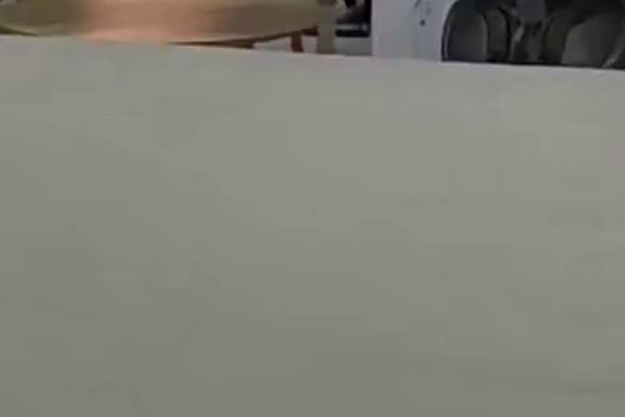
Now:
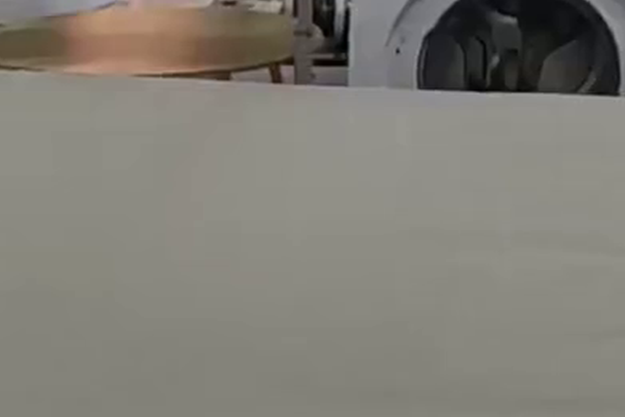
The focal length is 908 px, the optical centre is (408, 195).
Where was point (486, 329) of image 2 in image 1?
[525, 308]
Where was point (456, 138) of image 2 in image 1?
[482, 113]
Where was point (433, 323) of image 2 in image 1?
[471, 300]
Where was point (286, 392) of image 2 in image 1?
[322, 370]
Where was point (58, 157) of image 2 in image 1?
[81, 125]
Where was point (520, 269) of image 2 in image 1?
[556, 246]
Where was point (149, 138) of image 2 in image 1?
[174, 106]
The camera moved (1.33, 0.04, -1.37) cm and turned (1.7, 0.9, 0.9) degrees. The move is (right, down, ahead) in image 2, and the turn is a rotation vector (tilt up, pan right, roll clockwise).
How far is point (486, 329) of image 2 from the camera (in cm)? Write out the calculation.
In image 1: (525, 308)
Lens distortion: small
With the camera's turn undone = (525, 308) rotated by (-1.7, -0.9, -0.9) degrees = (513, 333)
Shift in x = 513 - 486 = 27 px
Pixels from centre = 513 - 408 = 105 px
Depth = (focal length × move right - pixels from centre × move ahead) / shift = (908 × 1.33 - 105 × (-1.37)) / 27 = (1207.64 - (-143.85)) / 27 = 1351.49 / 27 = 50.1 cm
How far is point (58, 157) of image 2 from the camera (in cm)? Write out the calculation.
In image 1: (81, 125)
Lens distortion: too large to triangulate
Depth by eye ≈ 73.6 cm
